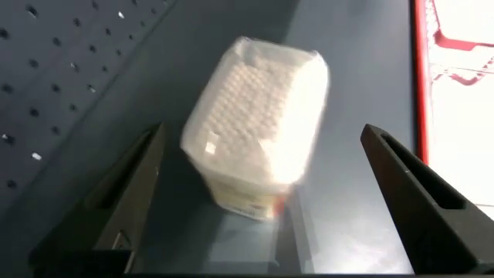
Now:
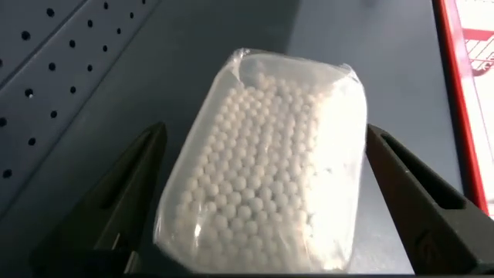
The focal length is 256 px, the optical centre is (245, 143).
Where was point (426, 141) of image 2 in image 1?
[389, 127]
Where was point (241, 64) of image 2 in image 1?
[242, 47]
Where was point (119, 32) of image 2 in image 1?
[142, 24]
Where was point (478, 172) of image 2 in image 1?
[428, 153]
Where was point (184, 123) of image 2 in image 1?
[194, 101]
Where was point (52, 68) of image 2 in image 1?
[90, 50]
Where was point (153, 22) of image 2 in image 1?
[171, 18]
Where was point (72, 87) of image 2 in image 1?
[104, 67]
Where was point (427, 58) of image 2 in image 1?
[399, 61]
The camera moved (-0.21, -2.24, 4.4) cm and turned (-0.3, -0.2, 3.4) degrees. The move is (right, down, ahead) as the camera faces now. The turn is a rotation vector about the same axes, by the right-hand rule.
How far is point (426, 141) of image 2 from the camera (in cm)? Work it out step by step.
Match in image 1: (389, 127)
Lens distortion: small
With the camera's turn undone = (389, 127) rotated by (0.3, 0.2, -3.4) degrees = (389, 117)
Parallax in x = 389 - 426 = -37 px
Pixels from centre = 389 - 245 = 144 px
Depth = (focal length * move right - pixels from centre * move ahead) / parallax = (256 * (-0.21) - 144 * 4.4) / (-37) = (-53.76 - 633.6) / (-37) = -687.36 / (-37) = 18.6 cm
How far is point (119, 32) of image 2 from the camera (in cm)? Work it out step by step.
Match in image 1: (142, 24)
Lens distortion: small
With the camera's turn undone = (142, 24) rotated by (0.3, 0.2, -3.4) degrees = (136, 29)
Parallax in x = 136 - 119 = 17 px
Pixels from centre = 136 - 245 = -109 px
Depth = (focal length * move right - pixels from centre * move ahead) / parallax = (256 * (-0.21) - (-109) * 4.4) / 17 = (-53.76 - (-479.6)) / 17 = 425.84 / 17 = 25.0 cm
